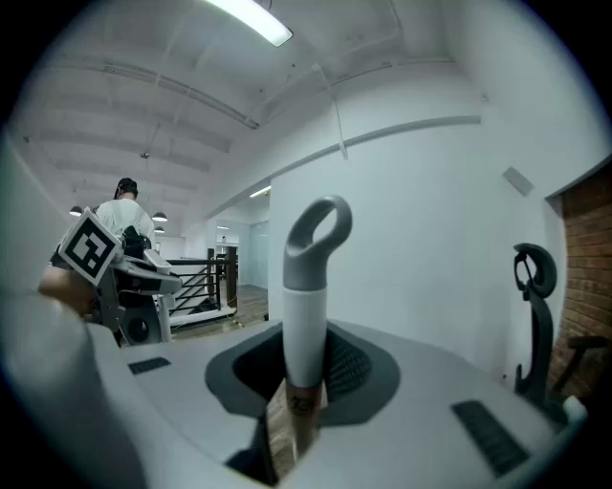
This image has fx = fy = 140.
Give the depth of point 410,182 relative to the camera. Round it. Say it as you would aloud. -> Three feet
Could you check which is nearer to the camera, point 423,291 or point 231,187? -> Point 423,291
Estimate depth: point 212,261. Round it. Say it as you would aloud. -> Seven feet
